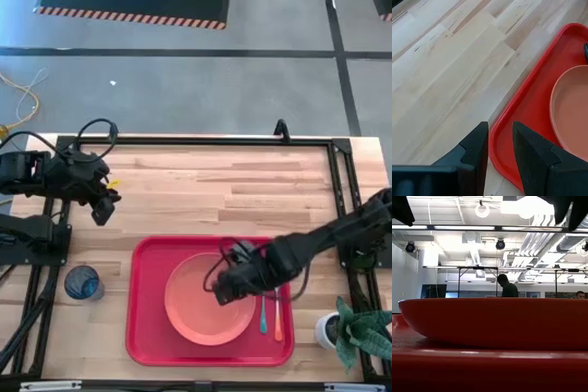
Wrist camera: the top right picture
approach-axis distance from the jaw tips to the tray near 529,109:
27 centimeters.
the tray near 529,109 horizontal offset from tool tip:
9 centimeters to the right.
